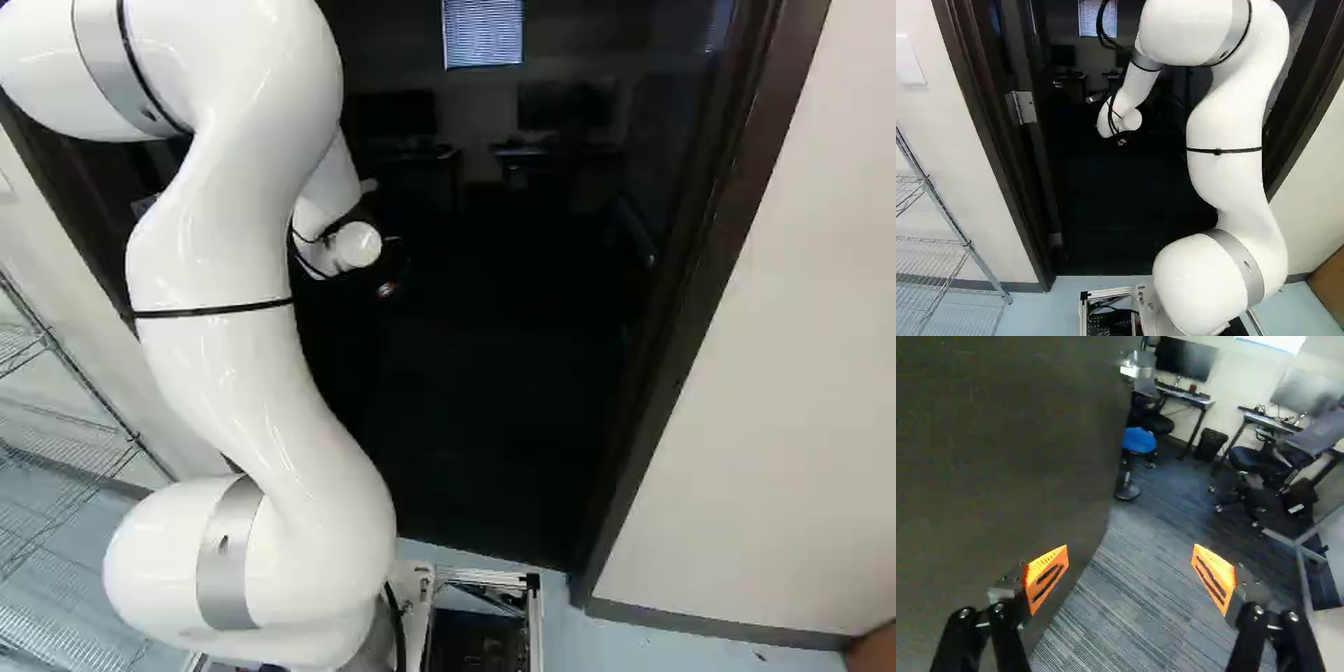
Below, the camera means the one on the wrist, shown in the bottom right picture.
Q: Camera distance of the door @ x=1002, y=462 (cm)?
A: 25.6 centimeters
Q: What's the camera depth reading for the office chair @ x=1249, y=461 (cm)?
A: 144.8 centimeters
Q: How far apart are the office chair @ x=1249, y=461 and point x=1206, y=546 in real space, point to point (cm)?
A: 84.3 centimeters
